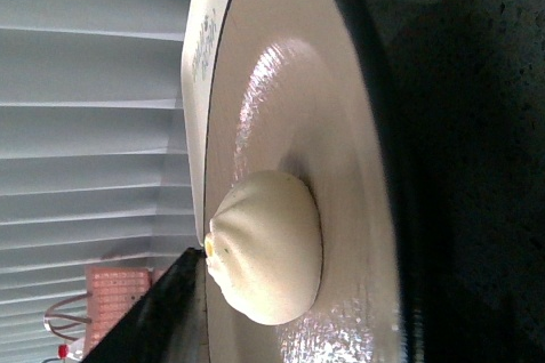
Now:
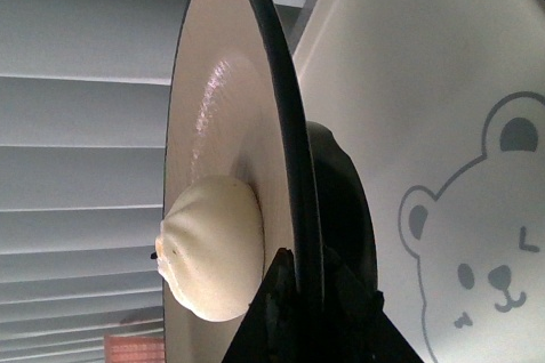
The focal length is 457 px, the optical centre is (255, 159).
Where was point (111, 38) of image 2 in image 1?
out of view
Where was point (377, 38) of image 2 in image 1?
out of view
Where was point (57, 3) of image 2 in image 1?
out of view
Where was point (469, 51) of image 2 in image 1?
out of view
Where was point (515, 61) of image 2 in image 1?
out of view
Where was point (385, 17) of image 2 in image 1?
out of view
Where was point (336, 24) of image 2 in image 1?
out of view
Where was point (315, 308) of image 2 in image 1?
on the gripper
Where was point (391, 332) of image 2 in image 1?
on the gripper
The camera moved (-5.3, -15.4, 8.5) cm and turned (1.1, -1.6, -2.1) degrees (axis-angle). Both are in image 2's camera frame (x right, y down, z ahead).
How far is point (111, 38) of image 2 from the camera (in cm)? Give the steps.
Same point in image 1: out of view, so can't triangulate
Depth ~ 37.9 cm
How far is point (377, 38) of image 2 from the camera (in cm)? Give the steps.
Same point in image 1: out of view, so can't triangulate
Depth ~ 25.3 cm
